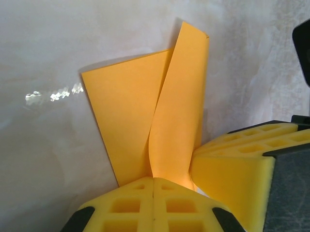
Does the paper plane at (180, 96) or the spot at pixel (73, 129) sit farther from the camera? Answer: paper plane at (180, 96)
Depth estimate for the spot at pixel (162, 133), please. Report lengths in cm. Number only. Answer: 9.6
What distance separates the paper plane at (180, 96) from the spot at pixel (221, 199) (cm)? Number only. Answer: 5.3
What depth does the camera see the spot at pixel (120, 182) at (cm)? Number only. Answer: 8.3
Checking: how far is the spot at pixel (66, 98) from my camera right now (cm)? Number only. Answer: 6.5
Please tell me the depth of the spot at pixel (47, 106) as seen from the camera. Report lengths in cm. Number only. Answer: 6.1
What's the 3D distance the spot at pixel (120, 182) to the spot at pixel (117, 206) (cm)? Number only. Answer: 1.4
